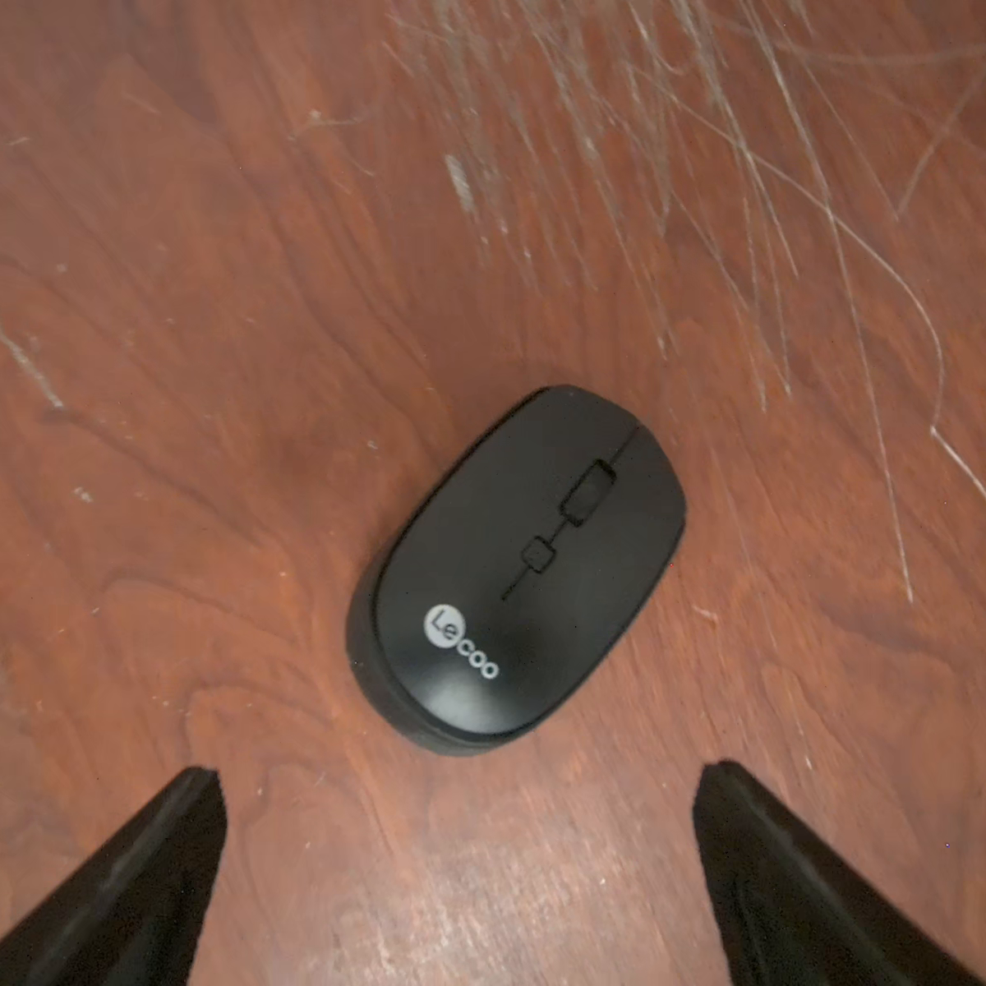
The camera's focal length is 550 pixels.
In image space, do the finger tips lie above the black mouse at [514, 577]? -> No
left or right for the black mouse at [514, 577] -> Right
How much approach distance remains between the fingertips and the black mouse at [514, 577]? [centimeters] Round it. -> 5 centimeters
